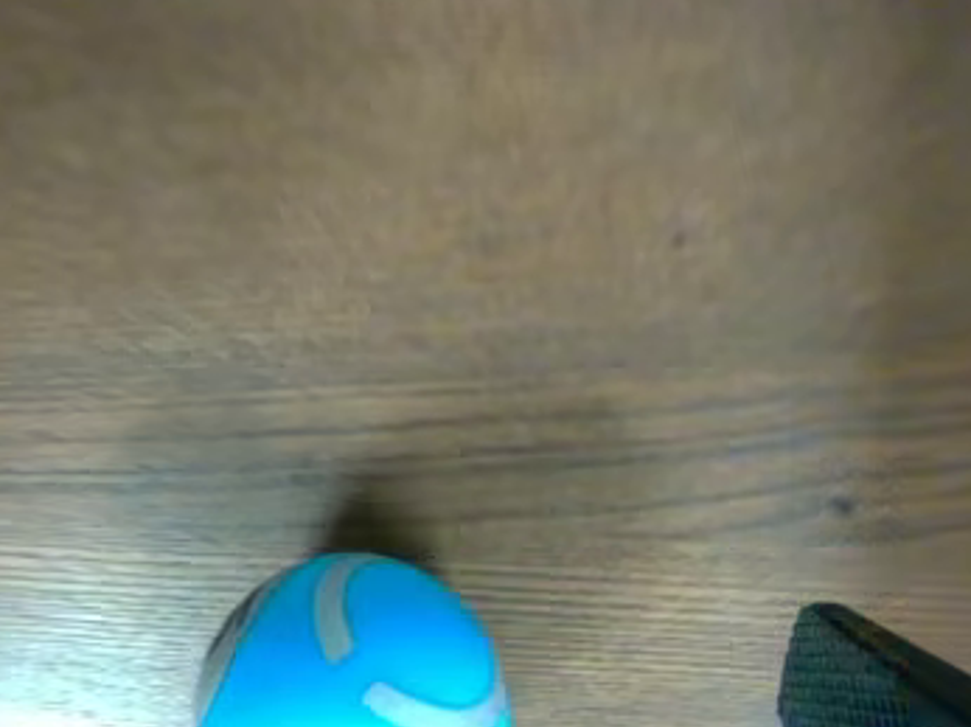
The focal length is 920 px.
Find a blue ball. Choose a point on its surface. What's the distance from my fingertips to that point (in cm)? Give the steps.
Where the fingertips would meet: at (364, 658), depth ~ 9.5 cm
Blue ball: at (349, 694), depth ~ 15.3 cm
Forward = object depth - fingertip depth = 15.3 - 9.5 = 5.8 cm
Right of the fingertips ~ -0.3 cm
Down from the fingertips ~ 2.7 cm
Distance = sqrt(forward**2 + right**2 + down**2) = sqrt(5.8**2 + (-0.3)**2 + 2.7**2) = 6.4 cm
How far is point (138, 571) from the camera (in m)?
0.217
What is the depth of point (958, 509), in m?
0.179
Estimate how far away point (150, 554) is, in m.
0.216
